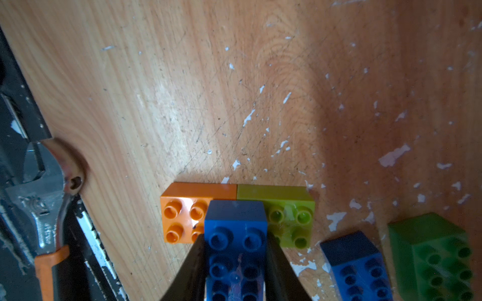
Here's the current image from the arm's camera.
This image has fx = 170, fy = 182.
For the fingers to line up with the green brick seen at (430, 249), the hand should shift 11.8cm to the right.
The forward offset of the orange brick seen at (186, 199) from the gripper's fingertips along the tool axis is 2.0cm.
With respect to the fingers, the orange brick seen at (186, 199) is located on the left.
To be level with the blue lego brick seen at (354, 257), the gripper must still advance 0.7cm.
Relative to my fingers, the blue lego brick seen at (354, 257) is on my right.
